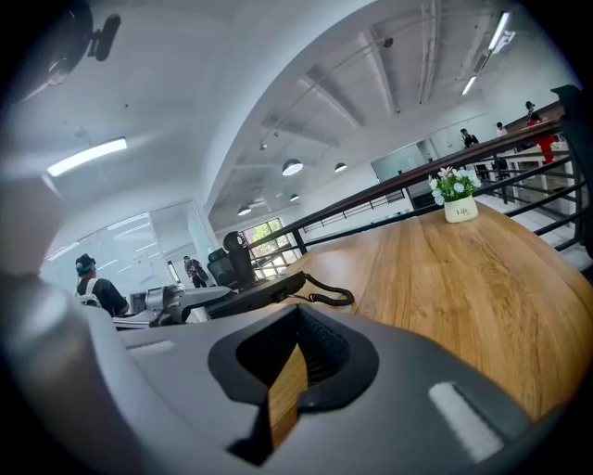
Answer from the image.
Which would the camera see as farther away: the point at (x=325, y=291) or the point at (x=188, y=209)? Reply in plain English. Of the point at (x=325, y=291) and the point at (x=188, y=209), the one farther from the camera is the point at (x=188, y=209).
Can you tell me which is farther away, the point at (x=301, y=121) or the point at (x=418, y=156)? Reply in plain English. Comparing the point at (x=418, y=156) and the point at (x=301, y=121), the more distant object is the point at (x=418, y=156).
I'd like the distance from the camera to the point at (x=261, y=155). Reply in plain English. The scene depth at the point at (x=261, y=155) is 4.04 metres.
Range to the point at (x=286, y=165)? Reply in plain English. In camera coordinates, the point at (x=286, y=165) has a depth of 2.95 metres.
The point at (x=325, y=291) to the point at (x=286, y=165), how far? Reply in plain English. The distance of the point at (x=325, y=291) from the point at (x=286, y=165) is about 3.09 metres.
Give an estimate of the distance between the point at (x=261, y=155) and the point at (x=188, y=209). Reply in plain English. The point at (x=261, y=155) and the point at (x=188, y=209) are 2.74 metres apart.
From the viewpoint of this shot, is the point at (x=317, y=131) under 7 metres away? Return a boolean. True
